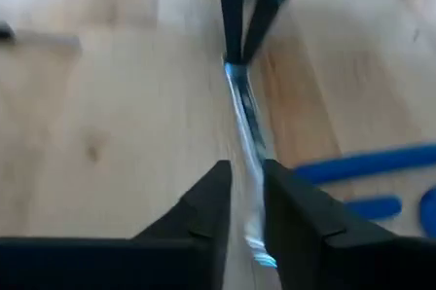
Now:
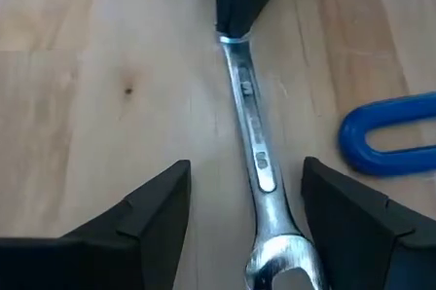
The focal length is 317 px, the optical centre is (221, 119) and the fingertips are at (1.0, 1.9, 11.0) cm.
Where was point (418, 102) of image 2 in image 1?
[349, 160]
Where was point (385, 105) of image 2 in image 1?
[321, 164]
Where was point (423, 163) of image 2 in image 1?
[357, 213]
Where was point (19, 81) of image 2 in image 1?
out of view
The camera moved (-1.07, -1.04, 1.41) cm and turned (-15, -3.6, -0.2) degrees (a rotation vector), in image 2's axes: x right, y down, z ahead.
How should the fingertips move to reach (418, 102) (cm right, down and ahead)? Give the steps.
In image 1: (349, 160)
Lens distortion: small
Corrected for the turn = (349, 160) rotated by (15, 3.6, 0.2) degrees = (373, 77)
Shift in x = 373 - 418 = -45 px
Pixels from centre = 373 - 221 = 152 px
Depth = (focal length * move right - pixels from centre * move ahead) / shift = (317 * (-1.07) - 152 * 1.41) / (-45) = (-339.19 - 214.32) / (-45) = -553.51 / (-45) = 12.3 cm
Right of the camera ≈ 7.8 cm
Down from the camera ≈ -0.7 cm
Offset = (right, down, depth) - fingertips = (7.8, -0.7, 12.3) - (1.0, 1.9, 11.0) = (6.8, -2.6, 1.3) cm
Between the fingers? no
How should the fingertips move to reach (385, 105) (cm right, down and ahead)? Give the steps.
In image 1: (321, 164)
Lens distortion: small
Corrected for the turn = (321, 164) rotated by (15, 3.6, 0.2) degrees = (343, 81)
Shift in x = 343 - 385 = -42 px
Pixels from centre = 343 - 221 = 122 px
Depth = (focal length * move right - pixels from centre * move ahead) / shift = (317 * (-1.07) - 122 * 1.41) / (-42) = (-339.19 - 172.02) / (-42) = -511.21 / (-42) = 12.2 cm
Right of the camera = (x - centre x) * depth / focal length = (385 - 221) * 12.2 / 317 = 6.3 cm
Down from the camera = (y - centre y) * depth / focal length = (105 - 119) * 12.2 / 317 = -0.5 cm
Offset = (right, down, depth) - fingertips = (6.3, -0.5, 12.2) - (1.0, 1.9, 11.0) = (5.3, -2.4, 1.2) cm
Between the fingers? no
